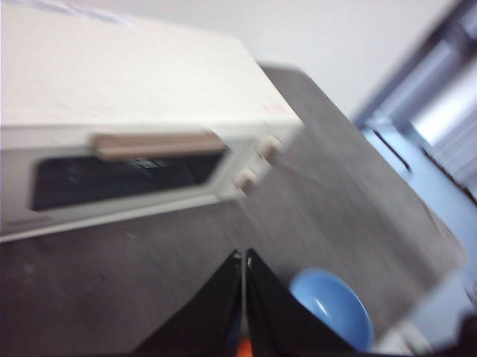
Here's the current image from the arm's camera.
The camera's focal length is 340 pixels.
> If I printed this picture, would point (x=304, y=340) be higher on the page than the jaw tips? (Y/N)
N
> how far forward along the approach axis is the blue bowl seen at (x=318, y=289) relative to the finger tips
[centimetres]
31
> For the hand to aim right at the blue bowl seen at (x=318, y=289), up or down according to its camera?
down
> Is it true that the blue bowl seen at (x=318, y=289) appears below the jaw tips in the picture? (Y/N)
Y
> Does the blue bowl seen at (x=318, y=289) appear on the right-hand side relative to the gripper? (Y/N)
Y
